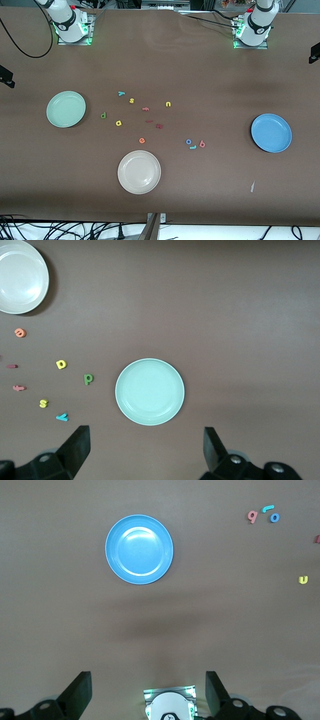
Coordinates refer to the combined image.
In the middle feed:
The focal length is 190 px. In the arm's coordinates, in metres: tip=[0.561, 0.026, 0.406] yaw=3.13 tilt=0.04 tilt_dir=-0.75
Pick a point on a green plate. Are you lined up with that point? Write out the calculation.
Green plate: pixel (150, 391)
Spot straight below the gripper: (160, 369)
Gap right in the image ≈ -0.029 m
Gap up in the image ≈ -0.067 m
Image right, in the arm's axes = (cos(yaw), sin(yaw)) = (cos(3.13), sin(3.13)) = (-1.000, 0.012)
Image up, in the arm's axes = (-sin(yaw), cos(yaw)) = (-0.012, -1.000)
Move = gap right * image right + gap up * image up = -0.029 * (-1.000, 0.012) + (-0.067) * (-0.012, -1.000) = (0.030, 0.067) m
Goal = tip + move = (0.561, 0.026) + (0.030, 0.067) = (0.591, 0.093) m
Length of the move = sqrt(0.030^2 + 0.067^2) = 0.073 m
Lined up (within 0.02 m)? 0.073 >= 0.02, so no
